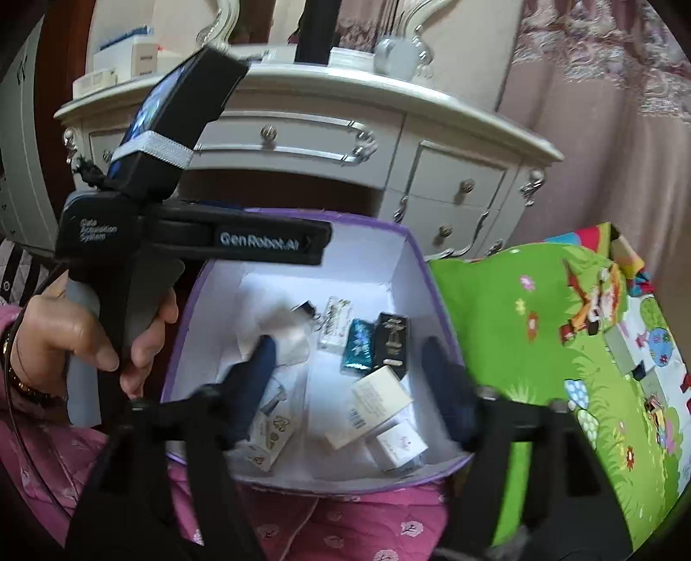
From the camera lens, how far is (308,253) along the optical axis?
121 millimetres

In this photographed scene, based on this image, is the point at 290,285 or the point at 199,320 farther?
the point at 290,285

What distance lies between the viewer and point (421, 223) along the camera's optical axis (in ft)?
1.68

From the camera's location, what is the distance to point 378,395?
0.793 feet

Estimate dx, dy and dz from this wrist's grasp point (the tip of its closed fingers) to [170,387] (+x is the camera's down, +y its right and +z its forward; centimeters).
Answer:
(5.5, -13.8, 2.5)

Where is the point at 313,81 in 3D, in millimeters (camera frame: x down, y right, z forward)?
(-287, -54, 329)

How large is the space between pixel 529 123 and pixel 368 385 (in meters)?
0.83

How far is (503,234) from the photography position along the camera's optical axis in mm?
552

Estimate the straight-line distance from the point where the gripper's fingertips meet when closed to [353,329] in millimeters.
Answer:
201

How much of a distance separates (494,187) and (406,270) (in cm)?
30.0

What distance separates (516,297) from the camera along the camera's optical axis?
23.8cm

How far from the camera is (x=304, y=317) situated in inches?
13.45

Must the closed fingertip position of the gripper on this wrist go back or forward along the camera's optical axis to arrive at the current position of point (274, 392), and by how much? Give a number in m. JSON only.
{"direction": "forward", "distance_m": 0.117}

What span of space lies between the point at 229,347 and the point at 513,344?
322mm

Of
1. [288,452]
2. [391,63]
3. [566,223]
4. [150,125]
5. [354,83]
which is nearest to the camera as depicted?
[150,125]

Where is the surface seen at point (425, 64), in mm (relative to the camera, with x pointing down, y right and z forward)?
(-630, 233, 613)

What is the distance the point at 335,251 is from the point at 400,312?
5.07 inches

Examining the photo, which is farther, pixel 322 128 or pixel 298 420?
pixel 322 128

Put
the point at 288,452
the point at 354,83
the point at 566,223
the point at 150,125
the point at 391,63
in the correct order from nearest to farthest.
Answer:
the point at 150,125 → the point at 288,452 → the point at 354,83 → the point at 391,63 → the point at 566,223

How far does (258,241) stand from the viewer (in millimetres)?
107

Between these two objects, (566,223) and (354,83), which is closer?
(354,83)

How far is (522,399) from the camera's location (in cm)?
18.8

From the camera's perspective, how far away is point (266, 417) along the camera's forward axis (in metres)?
0.23

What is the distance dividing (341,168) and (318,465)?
1.470 ft

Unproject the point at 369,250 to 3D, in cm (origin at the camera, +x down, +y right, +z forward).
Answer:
(-2.8, 3.0, 38.6)

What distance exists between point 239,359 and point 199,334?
0.07 metres

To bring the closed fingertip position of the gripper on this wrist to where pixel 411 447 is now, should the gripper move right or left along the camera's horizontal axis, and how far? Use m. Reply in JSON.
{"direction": "right", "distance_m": 0.058}
